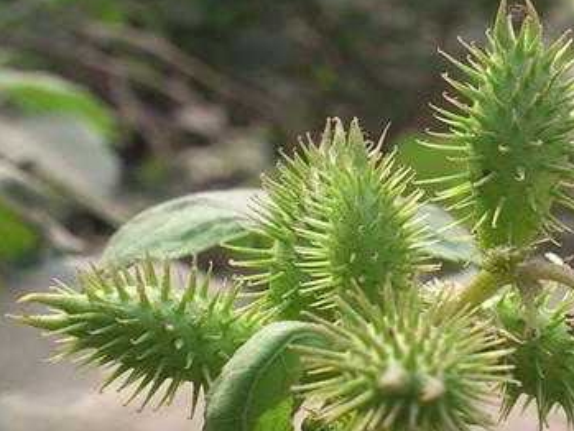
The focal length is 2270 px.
range the small leaf at x=185, y=226 to the green stem at x=564, y=278:
5.8 cm
depth reading for the small leaf at x=185, y=226:
25.1 cm
